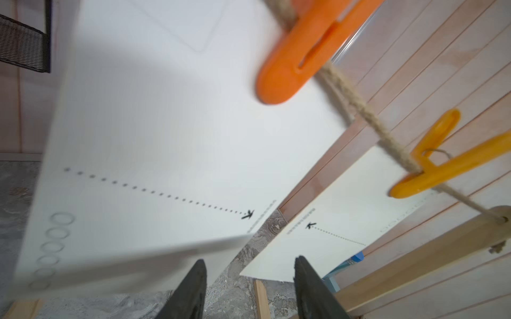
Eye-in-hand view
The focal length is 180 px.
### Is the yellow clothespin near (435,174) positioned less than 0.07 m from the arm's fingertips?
No

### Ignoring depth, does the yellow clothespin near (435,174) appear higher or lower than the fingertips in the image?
Higher

